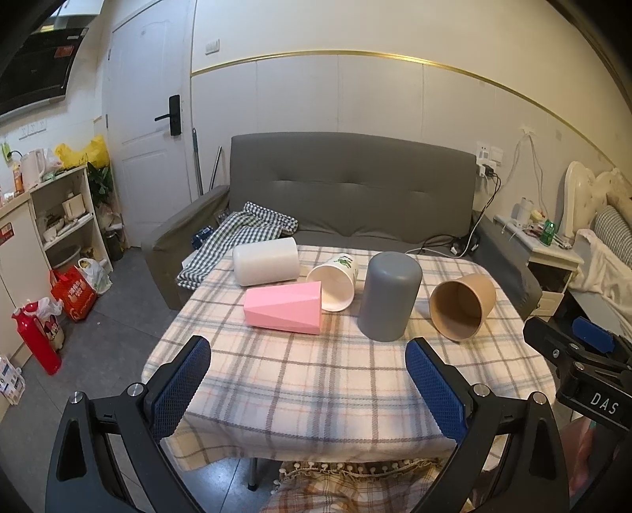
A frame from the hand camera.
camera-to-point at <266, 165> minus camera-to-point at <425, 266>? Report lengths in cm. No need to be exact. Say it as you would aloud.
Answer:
Fifty-six centimetres.
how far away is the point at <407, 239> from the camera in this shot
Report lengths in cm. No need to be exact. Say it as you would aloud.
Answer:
One hundred one centimetres.
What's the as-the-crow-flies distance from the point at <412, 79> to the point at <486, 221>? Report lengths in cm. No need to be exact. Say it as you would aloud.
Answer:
Seventy-two centimetres.
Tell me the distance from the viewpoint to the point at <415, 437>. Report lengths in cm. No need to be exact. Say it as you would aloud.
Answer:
Eighteen centimetres.
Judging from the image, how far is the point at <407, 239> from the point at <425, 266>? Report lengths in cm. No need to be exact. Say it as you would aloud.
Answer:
Sixty centimetres.
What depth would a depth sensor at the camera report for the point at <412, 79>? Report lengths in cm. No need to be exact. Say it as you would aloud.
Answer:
Seventy-six centimetres.
